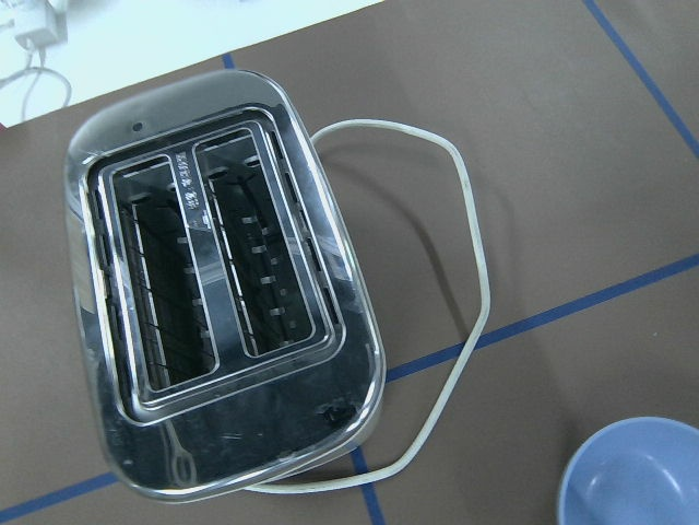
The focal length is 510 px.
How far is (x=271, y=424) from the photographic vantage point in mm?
254

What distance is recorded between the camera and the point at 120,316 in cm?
28.3

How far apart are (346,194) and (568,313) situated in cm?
23.2

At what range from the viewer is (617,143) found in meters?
0.50

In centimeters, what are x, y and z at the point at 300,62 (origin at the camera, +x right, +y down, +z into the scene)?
(-5.4, -22.4, 56.4)

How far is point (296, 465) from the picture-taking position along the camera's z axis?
0.25 m

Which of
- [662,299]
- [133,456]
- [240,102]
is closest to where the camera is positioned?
[133,456]

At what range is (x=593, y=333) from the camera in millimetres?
438

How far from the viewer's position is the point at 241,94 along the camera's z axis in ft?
1.08

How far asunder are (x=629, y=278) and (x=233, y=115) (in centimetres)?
36.5

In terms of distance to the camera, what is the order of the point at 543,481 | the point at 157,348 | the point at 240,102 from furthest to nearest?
1. the point at 543,481
2. the point at 240,102
3. the point at 157,348

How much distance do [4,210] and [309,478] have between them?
417 mm

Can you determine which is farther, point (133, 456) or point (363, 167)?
point (363, 167)

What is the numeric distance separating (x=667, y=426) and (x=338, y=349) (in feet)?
0.89

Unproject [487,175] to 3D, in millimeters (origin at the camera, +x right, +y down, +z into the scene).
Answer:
(136, -87, 498)

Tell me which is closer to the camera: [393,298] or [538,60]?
[393,298]

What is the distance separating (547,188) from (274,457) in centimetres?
37.0

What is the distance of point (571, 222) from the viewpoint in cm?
47.4

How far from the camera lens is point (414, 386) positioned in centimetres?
43.3

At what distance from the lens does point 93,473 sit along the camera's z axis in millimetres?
431

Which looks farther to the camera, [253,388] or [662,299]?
[662,299]

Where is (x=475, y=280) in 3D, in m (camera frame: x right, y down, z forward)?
(0.115, 0.014, 0.462)

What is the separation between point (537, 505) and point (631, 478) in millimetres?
77
